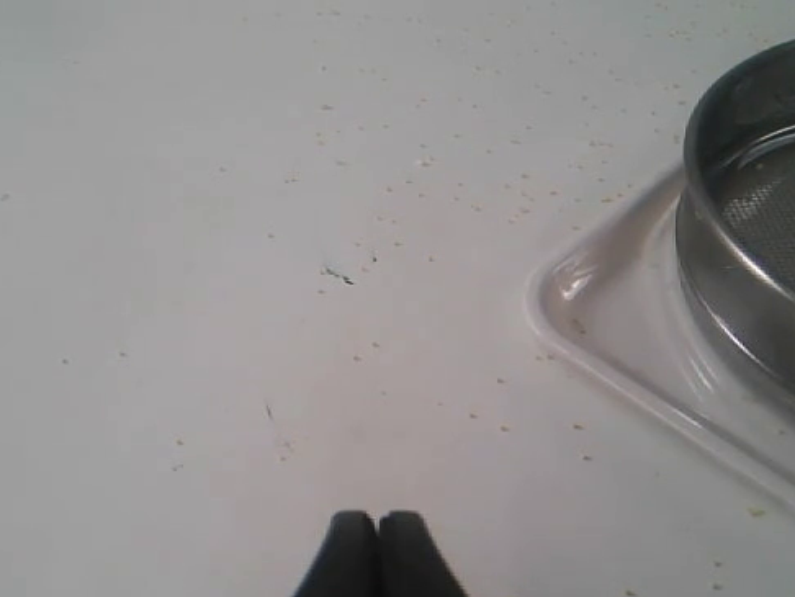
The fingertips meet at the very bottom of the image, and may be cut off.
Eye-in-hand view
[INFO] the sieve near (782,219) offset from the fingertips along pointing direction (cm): 22
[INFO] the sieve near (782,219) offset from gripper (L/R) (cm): 16 to the right
